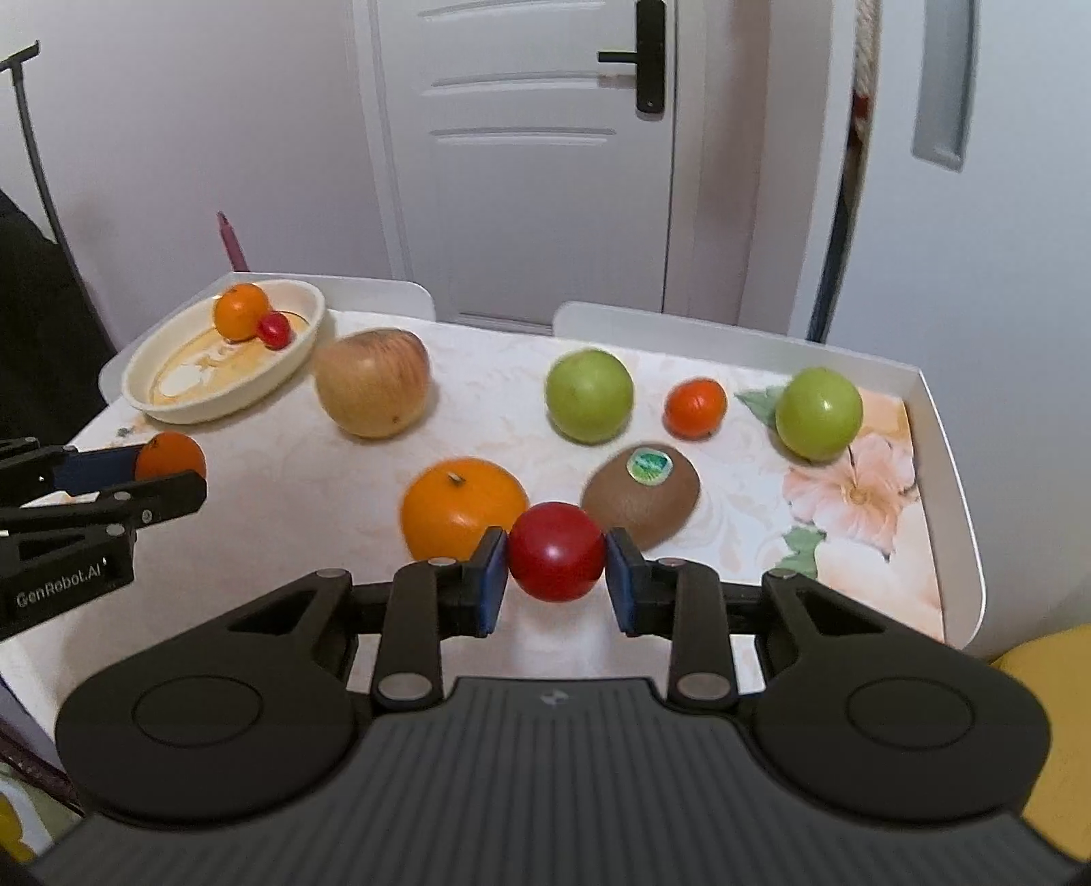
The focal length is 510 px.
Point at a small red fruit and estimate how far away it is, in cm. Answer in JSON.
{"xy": [554, 546], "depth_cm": 13.2}
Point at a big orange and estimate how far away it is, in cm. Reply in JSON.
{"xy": [464, 496], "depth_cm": 21.6}
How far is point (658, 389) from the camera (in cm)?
34.0
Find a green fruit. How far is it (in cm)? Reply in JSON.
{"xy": [588, 386], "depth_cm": 28.3}
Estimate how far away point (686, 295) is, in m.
1.24
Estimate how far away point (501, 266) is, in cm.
137.4
